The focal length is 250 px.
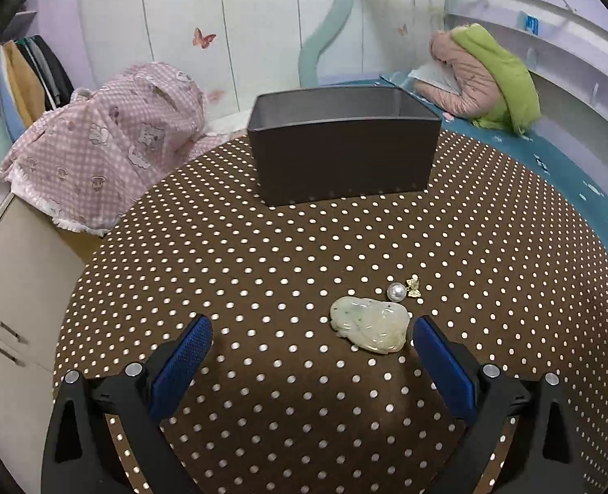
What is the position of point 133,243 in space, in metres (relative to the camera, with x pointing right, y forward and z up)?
(-0.158, 0.195, 0.003)

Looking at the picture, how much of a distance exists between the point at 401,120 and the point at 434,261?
0.10 metres

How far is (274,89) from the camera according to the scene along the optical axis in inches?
48.62

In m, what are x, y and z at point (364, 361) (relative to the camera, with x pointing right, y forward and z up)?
(0.031, 0.118, -0.059)

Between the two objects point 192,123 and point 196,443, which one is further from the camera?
point 192,123

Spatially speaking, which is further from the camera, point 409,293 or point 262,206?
point 262,206

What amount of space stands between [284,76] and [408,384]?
4.961 ft

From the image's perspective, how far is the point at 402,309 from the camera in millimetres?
127

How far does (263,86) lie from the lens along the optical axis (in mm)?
1202

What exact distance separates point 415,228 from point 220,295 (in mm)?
144

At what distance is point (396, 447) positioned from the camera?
0.09 meters

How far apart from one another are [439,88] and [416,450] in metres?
1.45

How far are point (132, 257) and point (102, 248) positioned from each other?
58 mm

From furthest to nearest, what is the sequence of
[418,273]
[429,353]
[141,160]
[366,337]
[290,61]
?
1. [290,61]
2. [141,160]
3. [418,273]
4. [366,337]
5. [429,353]

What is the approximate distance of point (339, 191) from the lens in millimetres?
196

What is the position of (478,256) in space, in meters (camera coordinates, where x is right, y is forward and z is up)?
(0.125, 0.150, -0.007)

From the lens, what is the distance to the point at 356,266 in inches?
6.22

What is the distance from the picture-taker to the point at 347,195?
200 millimetres

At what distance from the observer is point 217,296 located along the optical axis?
153 millimetres

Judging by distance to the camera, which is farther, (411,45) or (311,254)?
(411,45)

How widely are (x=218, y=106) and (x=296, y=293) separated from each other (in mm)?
1408

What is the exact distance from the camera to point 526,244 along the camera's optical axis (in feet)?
0.49

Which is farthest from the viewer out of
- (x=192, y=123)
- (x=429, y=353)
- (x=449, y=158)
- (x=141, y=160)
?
(x=192, y=123)
